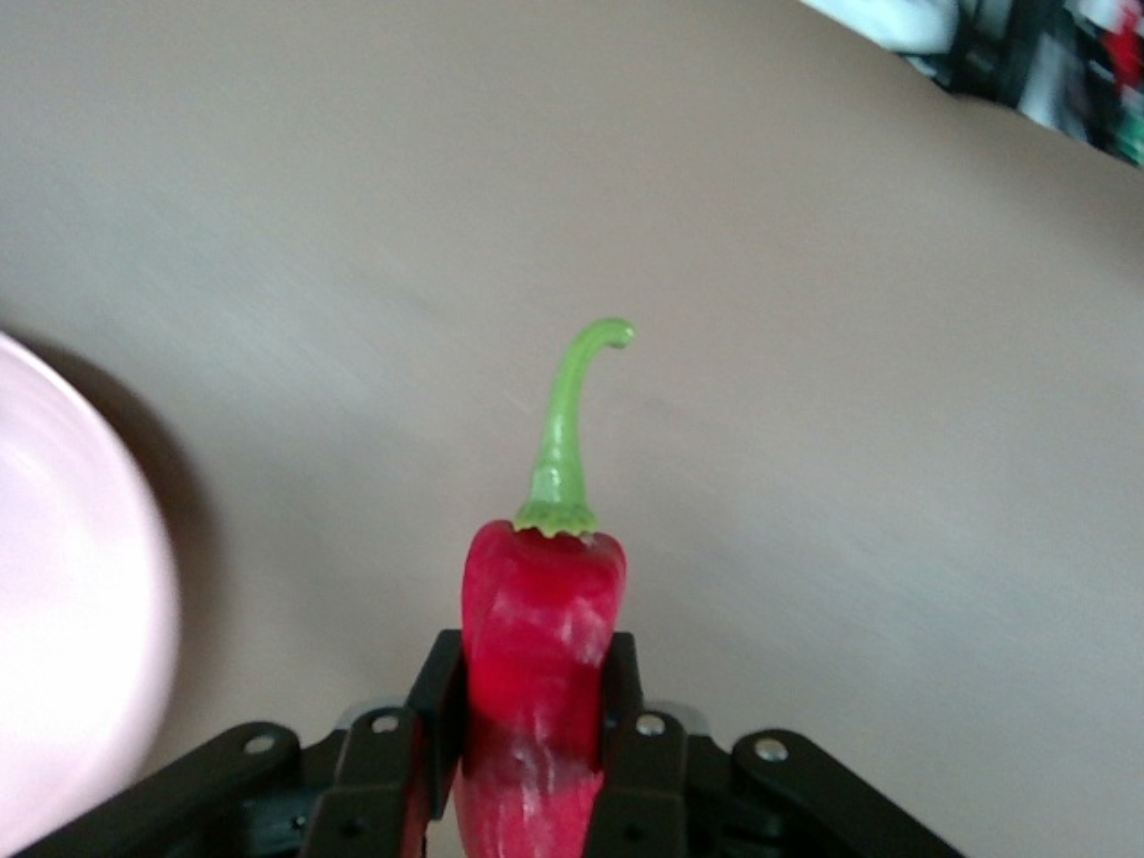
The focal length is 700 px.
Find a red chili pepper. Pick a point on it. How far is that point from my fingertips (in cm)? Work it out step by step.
Where the fingertips would meet: at (534, 698), depth ≈ 16.4 cm
Red chili pepper: at (538, 680), depth ≈ 13.3 cm
Forward = object depth - fingertip depth = 13.3 - 16.4 = -3.1 cm
Right of the fingertips ≈ 0.3 cm
Down from the fingertips ≈ -1.6 cm
Straight-line distance = √(forward² + right² + down²) = √((-3.1)² + 0.3² + (-1.6)²) = 3.5 cm
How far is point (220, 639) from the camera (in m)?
0.251
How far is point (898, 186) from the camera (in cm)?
27.8
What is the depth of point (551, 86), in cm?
26.3
